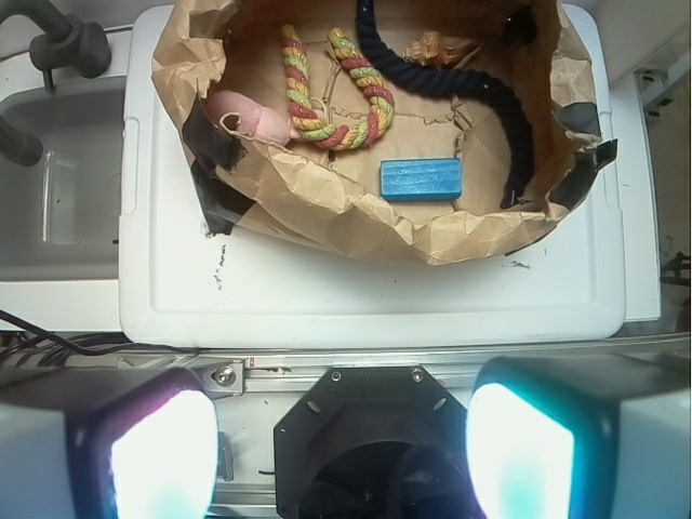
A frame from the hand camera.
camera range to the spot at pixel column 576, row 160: 17.7 centimetres.
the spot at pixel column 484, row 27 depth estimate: 27.3 centimetres.
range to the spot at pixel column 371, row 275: 27.1 centimetres.
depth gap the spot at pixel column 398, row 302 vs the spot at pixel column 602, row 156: 9.7 centimetres.
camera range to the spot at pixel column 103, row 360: 28.3 centimetres.
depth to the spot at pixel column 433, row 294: 26.9 centimetres.
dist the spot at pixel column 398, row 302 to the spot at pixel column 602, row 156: 15.5 centimetres.
